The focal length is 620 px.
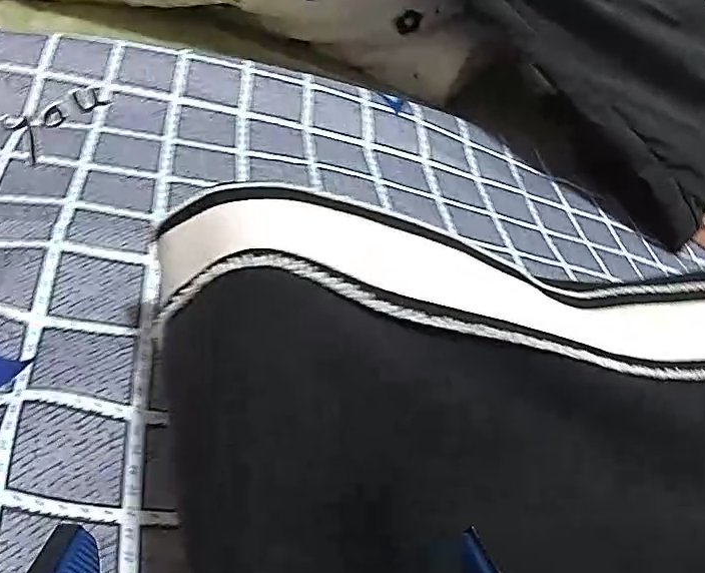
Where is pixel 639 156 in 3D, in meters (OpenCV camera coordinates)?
(0.228, -0.108, 0.447)

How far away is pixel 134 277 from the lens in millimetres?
237

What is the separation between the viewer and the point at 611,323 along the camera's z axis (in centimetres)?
23.0

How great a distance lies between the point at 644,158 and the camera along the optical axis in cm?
44.8

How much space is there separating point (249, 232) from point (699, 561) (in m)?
0.183

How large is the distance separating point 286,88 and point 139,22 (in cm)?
18.7

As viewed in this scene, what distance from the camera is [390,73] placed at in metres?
0.520

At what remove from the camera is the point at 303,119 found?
38.4cm

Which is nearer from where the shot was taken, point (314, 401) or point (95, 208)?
point (314, 401)

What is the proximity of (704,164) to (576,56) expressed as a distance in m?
0.156

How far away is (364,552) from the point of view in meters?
0.133

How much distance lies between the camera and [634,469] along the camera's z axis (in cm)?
18.5

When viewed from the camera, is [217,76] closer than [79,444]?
No

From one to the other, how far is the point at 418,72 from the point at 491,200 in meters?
0.168

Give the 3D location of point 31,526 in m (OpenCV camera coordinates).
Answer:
(-0.090, 0.066, 0.147)

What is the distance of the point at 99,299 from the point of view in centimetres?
22.3

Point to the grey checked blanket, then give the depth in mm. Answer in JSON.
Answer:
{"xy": [44, 202], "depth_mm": 254}

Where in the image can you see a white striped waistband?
(487, 293)

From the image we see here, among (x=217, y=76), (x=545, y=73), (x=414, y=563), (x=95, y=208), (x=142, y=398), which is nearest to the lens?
(x=414, y=563)
